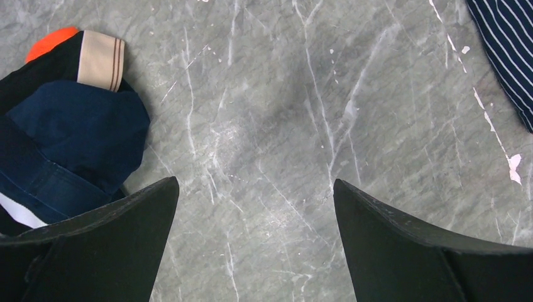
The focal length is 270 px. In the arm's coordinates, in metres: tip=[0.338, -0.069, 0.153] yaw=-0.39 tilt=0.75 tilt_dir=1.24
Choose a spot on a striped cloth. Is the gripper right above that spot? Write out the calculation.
Striped cloth: at (502, 17)
Where the gripper would land: (268, 150)
Offset right in the picture ≈ 0.213 m
Offset up in the picture ≈ 0.128 m
Picture right, in the arm's axes = (cos(yaw), sin(yaw)) = (cos(-0.39), sin(-0.39)) = (0.925, -0.380)
Picture up, in the arm's axes = (-sin(yaw), cos(yaw)) = (0.380, 0.925)
Move = offset right * picture right + offset up * picture up = 0.213 * (0.925, -0.380) + 0.128 * (0.380, 0.925) = (0.246, 0.037) m
New position = tip + move = (0.338, -0.069) + (0.246, 0.037) = (0.584, -0.032) m
Distance to move = sqrt(0.246^2 + 0.037^2) = 0.249 m
Lined up (within 0.02 m)? 0.249 >= 0.02, so no
